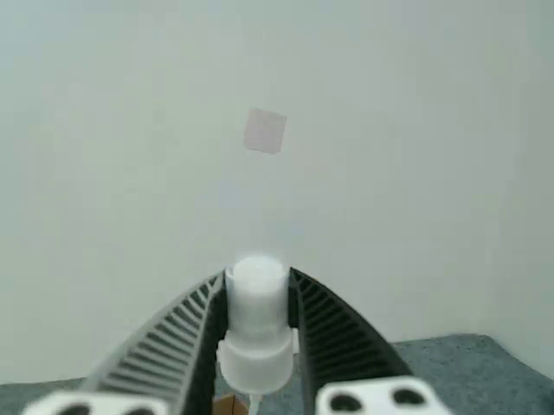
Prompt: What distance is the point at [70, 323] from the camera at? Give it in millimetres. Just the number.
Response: 526

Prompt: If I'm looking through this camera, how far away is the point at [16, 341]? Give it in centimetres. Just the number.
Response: 51.0

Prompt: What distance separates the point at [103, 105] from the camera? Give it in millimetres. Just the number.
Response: 477

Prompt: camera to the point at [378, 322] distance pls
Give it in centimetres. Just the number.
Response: 74.1

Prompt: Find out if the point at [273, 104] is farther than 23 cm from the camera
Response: Yes.

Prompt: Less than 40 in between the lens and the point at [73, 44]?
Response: Yes.

